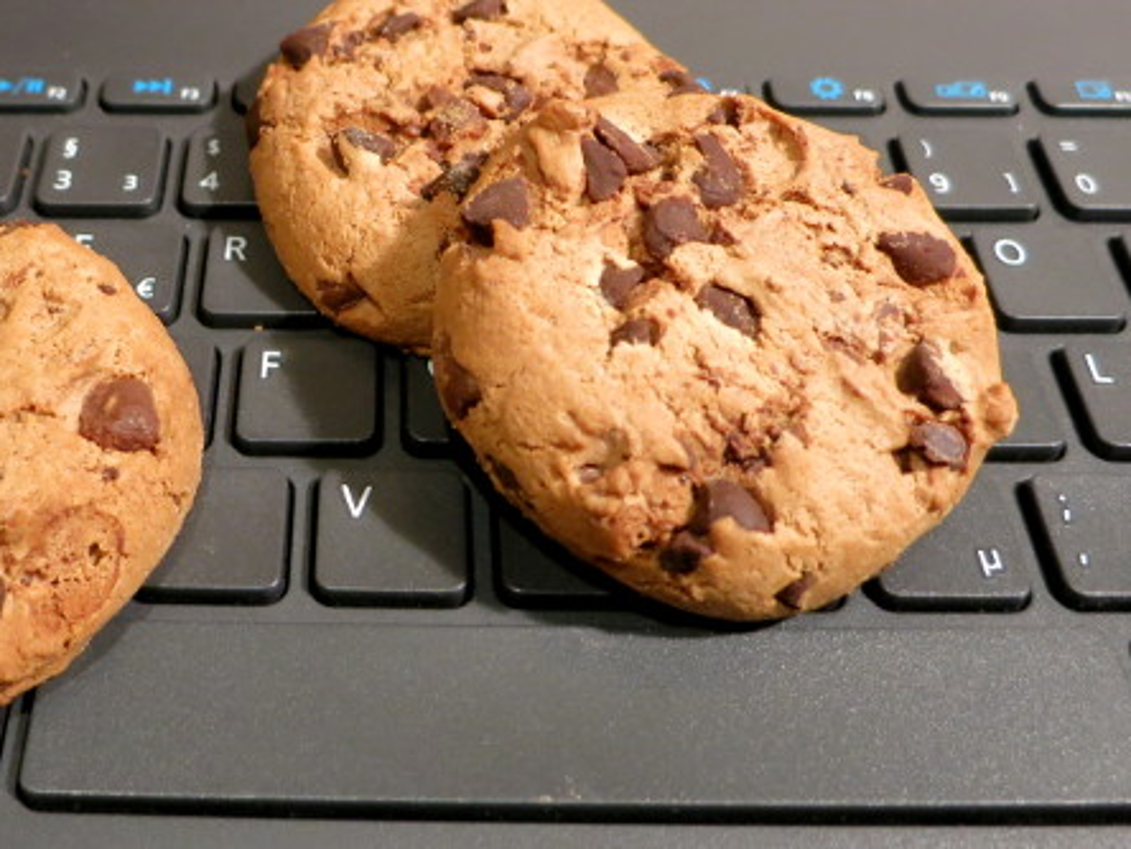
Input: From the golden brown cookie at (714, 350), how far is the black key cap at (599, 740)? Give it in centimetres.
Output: The distance is about 4.2 centimetres.
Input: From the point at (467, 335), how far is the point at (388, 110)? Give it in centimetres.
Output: The distance is about 3.4 centimetres.
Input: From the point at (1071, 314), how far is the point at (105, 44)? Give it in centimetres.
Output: The distance is about 13.3 centimetres.
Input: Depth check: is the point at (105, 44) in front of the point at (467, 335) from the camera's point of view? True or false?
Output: false
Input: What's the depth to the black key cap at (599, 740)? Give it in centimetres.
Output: Looks like 14.5 centimetres.
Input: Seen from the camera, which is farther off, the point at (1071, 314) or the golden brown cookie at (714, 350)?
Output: The point at (1071, 314) is the more distant one.
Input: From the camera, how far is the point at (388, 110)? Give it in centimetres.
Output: It's about 16.8 centimetres away.
